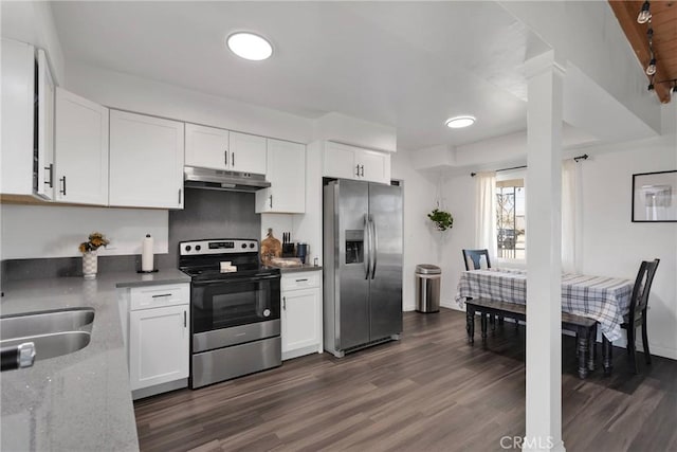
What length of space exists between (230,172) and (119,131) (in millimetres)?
903

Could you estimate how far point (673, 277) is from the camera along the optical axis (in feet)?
11.0

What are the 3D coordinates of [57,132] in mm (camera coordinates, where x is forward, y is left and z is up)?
(2158, 1836, 609)

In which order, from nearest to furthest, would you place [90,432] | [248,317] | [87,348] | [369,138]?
[90,432], [87,348], [248,317], [369,138]

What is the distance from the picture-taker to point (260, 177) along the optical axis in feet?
10.8

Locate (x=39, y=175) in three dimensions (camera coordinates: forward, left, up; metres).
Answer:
(1.76, 1.60, 0.27)

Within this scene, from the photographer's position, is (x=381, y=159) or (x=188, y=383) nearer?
(x=188, y=383)

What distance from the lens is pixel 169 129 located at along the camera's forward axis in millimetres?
2814

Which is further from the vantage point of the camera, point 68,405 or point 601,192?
point 601,192

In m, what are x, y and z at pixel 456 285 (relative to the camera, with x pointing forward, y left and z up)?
(5.32, -1.90, -0.96)

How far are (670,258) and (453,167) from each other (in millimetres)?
2738

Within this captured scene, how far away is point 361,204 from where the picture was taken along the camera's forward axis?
3.57m

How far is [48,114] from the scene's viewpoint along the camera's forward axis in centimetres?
194

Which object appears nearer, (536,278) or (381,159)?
(536,278)

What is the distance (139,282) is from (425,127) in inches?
135

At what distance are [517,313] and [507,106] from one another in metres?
2.08

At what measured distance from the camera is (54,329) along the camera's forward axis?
1685 millimetres

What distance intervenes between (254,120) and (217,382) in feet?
7.92

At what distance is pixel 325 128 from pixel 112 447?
10.6 feet

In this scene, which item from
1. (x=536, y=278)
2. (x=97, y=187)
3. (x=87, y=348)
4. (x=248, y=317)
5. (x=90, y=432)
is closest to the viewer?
(x=90, y=432)

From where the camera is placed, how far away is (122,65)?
8.11 ft

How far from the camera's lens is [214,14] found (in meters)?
1.90

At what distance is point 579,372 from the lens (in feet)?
9.64
